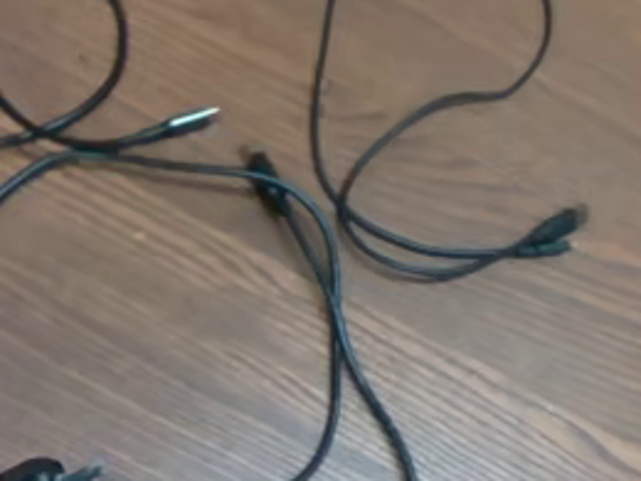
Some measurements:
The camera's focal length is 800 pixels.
When the point at x=627, y=11 and the point at x=141, y=97 are compared by camera distance, the farther is the point at x=627, y=11.
The point at x=141, y=97 and the point at x=504, y=40 are 241 mm apart.
Measured from the camera, the farther of the point at x=166, y=257 and the point at x=504, y=40 is the point at x=504, y=40.
The distance from the camera to the point at x=136, y=356 is 401 mm.
As the crow flies, the point at x=538, y=210 to the point at x=136, y=356 is 243 mm.
The camera sees the point at x=632, y=373 at a depth of 441 mm.
The camera is separated from the point at x=538, y=210 by 480 mm.
A string stretched from the point at x=627, y=11 to the point at x=632, y=373 would measure 295 mm.
